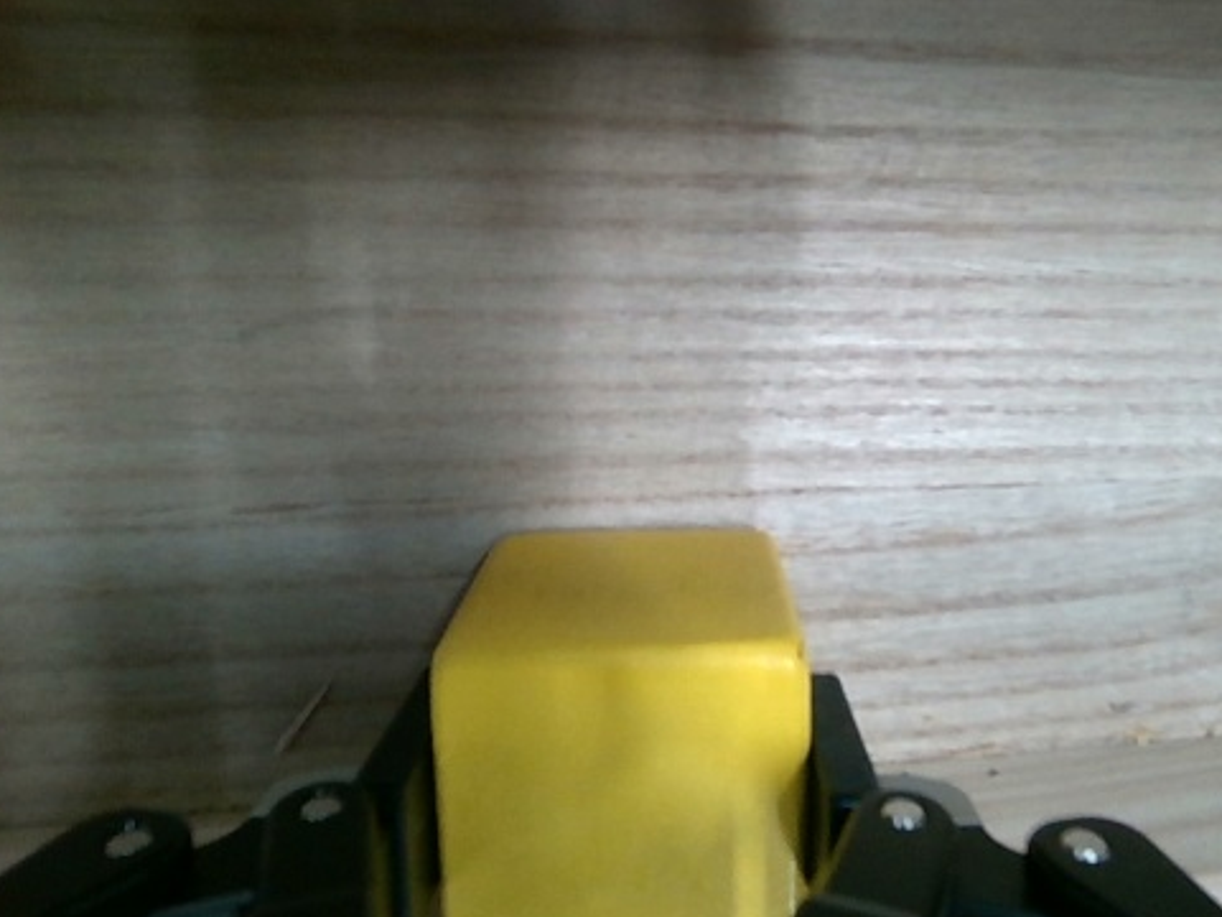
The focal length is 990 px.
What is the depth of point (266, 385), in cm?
16.2
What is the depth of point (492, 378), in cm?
16.7
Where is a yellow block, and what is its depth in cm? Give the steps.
Pixel: (622, 676)
Edge pixels: (436, 752), (805, 752)
Size in the image = 805 - 436 = 369 px
Actual size ≈ 4.8 cm
Depth = focal length × actual size / size in the image = 990 × 4.8 / 369 = 12.9 cm
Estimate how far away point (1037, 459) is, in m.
0.182
